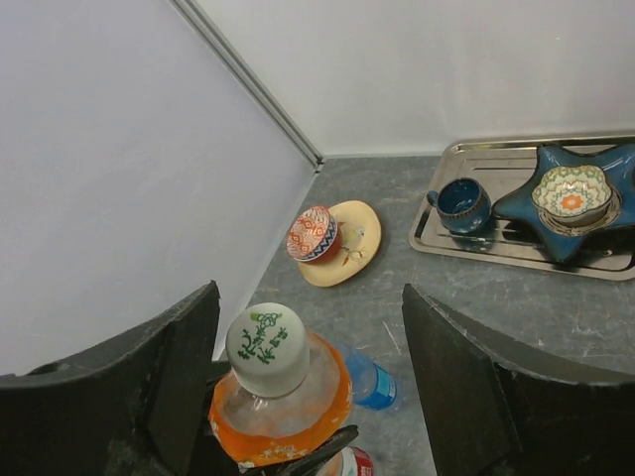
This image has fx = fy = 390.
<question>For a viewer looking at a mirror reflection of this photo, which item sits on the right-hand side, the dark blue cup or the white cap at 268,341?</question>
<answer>the white cap</answer>
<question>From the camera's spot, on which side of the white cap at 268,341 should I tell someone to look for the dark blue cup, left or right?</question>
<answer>right</answer>
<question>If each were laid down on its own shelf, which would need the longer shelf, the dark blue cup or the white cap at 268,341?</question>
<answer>the dark blue cup</answer>
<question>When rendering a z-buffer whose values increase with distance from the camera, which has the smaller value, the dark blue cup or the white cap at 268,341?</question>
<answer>the white cap</answer>
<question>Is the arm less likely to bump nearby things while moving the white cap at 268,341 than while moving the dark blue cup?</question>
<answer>yes</answer>
